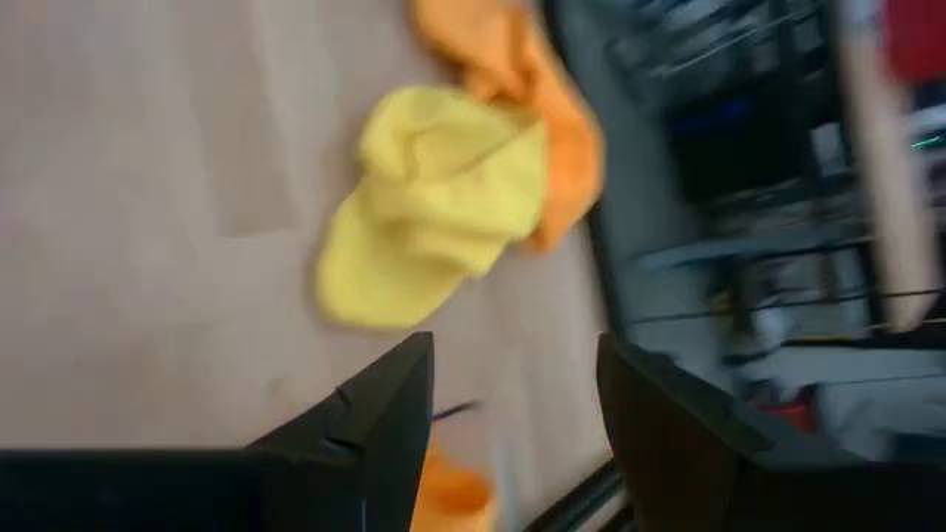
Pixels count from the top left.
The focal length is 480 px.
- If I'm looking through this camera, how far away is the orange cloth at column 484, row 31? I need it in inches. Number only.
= 16.5
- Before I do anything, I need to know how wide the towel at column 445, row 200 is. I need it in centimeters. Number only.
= 11.1
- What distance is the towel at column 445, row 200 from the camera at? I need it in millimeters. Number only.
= 312
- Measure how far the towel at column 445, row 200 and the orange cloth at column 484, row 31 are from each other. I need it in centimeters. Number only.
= 19.7
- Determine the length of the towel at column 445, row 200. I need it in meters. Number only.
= 0.171
